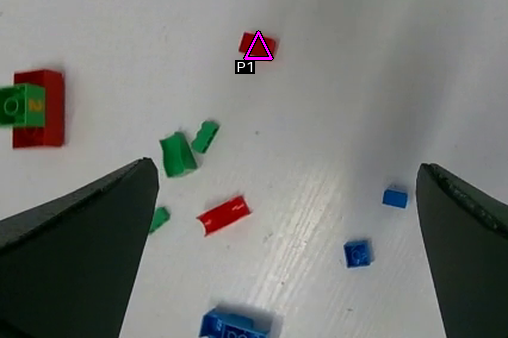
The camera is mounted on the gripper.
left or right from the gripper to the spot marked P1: left
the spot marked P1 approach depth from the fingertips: 18 cm
